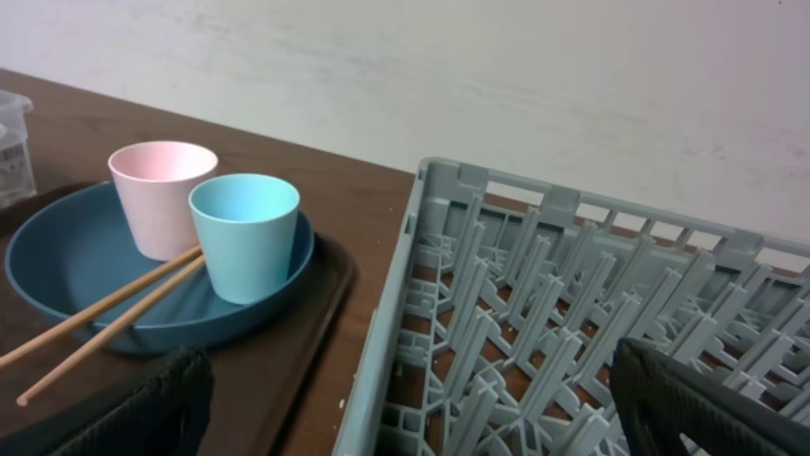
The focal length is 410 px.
(1) Moving the dishwasher rack near 532,316 away from the photo's centre by pulling: which side is the puller on, left or right? Return JSON.
Solution: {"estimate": "right"}
(2) If the camera were rotated 180 degrees about its viewing axis, would the pale pink cup near 161,190 appear to the left of the gripper? Return JSON.
Solution: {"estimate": "no"}
(3) Using clock directions with 12 straight ahead, is the dishwasher rack near 532,316 nearer 9 o'clock or 3 o'clock for someone in front of the camera facing it? Return JSON.
Solution: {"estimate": "9 o'clock"}
